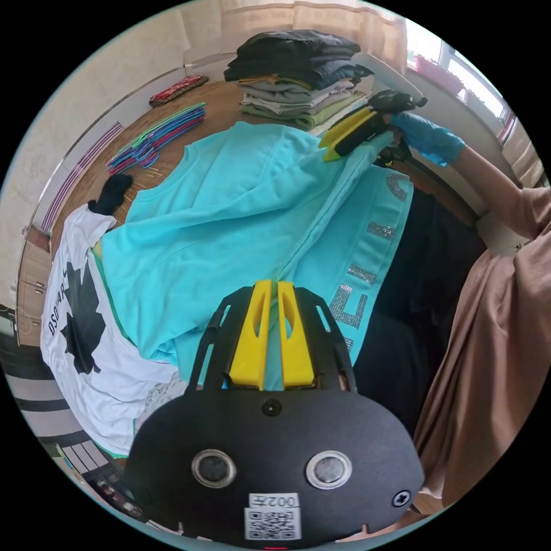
How far is the spot at pixel column 228, row 243 from me, looking through this camera?
A. 2.130 meters B. 1.028 meters C. 0.240 meters D. 0.496 meters
C
How far back from the lens is the blue long sleeve at column 229, row 195?
A. 1.058 meters B. 0.271 meters C. 0.536 meters
B
How far is the blue long sleeve at column 229, row 195 from the spot at pixel column 184, row 373?
A. 0.916 meters B. 0.525 meters C. 0.300 meters D. 0.172 meters
C
What's the camera depth reading for the spot at pixel column 394, row 343?
A. 0.754 meters B. 0.167 meters C. 0.355 meters
B
Camera-to-spot at pixel column 184, row 373 range?
A. 0.173 meters B. 0.077 meters C. 0.116 meters
A
Which is nearest the camera out of the spot at pixel column 168, row 171 and the spot at pixel column 295, row 421?
A. the spot at pixel column 168, row 171 B. the spot at pixel column 295, row 421
B
The spot at pixel column 228, row 243 and the spot at pixel column 394, row 343: distance?
A. 0.273 meters B. 0.126 meters
A
